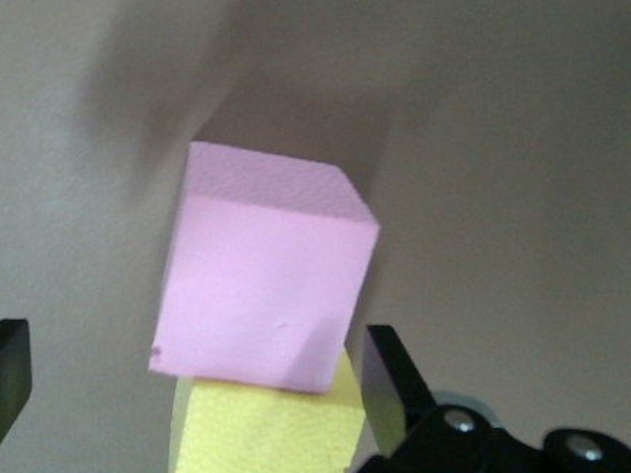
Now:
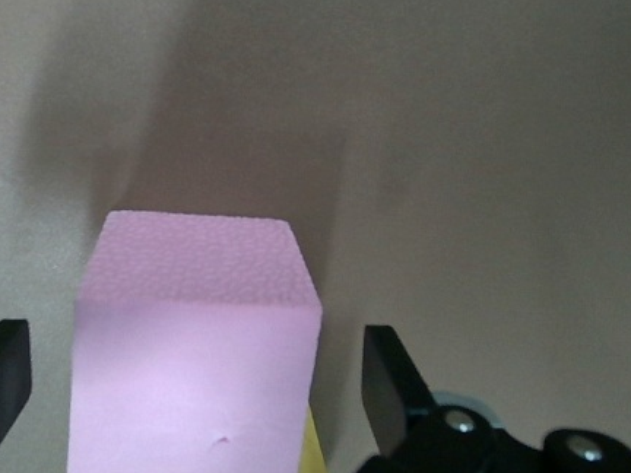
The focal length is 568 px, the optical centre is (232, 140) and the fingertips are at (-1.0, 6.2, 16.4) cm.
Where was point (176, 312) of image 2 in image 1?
[262, 215]
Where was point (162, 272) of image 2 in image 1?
[248, 187]
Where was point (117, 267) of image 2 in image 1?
[212, 179]
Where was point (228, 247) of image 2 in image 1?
[295, 178]
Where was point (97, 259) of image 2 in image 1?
[193, 172]
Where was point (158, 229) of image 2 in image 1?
[235, 159]
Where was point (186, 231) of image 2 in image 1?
[258, 162]
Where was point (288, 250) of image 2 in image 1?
[344, 186]
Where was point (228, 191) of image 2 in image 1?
[291, 136]
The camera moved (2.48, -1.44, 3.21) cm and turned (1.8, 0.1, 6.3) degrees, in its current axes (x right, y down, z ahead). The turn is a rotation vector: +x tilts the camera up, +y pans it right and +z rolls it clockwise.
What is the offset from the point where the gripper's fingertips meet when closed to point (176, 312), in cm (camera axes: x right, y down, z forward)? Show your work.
In image 1: (262, 215)
Lens distortion: small
Corrected for the turn = (262, 215) rotated by (-1.8, -0.1, -6.3) degrees = (270, 229)
Shift in x = 270 - 176 = 94 px
Pixels from centre = 270 - 232 = 38 px
Depth = (focal length × move right - pixels from centre × move ahead) / shift = (568 × 2.48 - 38 × 3.21) / 94 = (1408.64 - 121.98) / 94 = 1286.66 / 94 = 13.7 cm
Right of the camera = (x - centre x) × depth / focal length = (176 - 232) × 13.7 / 568 = -1.4 cm
Down from the camera = (y - centre y) × depth / focal length = (312 - 140) × 13.7 / 568 = 4.1 cm
From the fingertips = (right, down, depth) - fingertips = (-1.4, 4.1, 13.7) - (-1.0, 6.2, 16.4) = (-0.4, -2.1, -2.7) cm
Between the fingers? no
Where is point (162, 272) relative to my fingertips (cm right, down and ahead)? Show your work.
In image 1: (248, 187)
Lens distortion: small
Corrected for the turn = (248, 187) rotated by (-1.8, -0.1, -6.3) degrees = (253, 203)
Shift in x = 253 - 162 = 91 px
Pixels from centre = 253 - 232 = 21 px
Depth = (focal length × move right - pixels from centre × move ahead) / shift = (568 × 2.48 - 21 × 3.21) / 91 = (1408.64 - 67.41) / 91 = 1341.23 / 91 = 14.7 cm
Right of the camera = (x - centre x) × depth / focal length = (162 - 232) × 14.7 / 568 = -1.8 cm
Down from the camera = (y - centre y) × depth / focal length = (272 - 140) × 14.7 / 568 = 3.4 cm
From the fingertips = (right, down, depth) - fingertips = (-1.8, 3.4, 14.7) - (-1.0, 6.2, 16.4) = (-0.8, -2.8, -1.7) cm
Between the fingers? no
